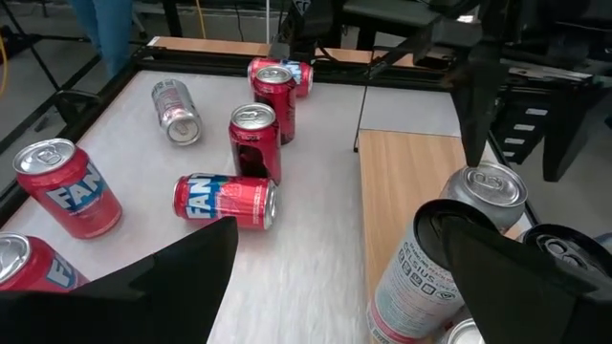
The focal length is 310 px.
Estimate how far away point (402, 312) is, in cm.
22.7
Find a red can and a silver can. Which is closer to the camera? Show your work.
Red can: pixel (34, 268), depth ≈ 24.8 cm
Silver can: pixel (179, 118), depth ≈ 47.9 cm
Comparison: 24.8 < 47.9
Closer: red can
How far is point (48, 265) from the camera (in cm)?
26.0
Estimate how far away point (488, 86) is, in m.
0.230
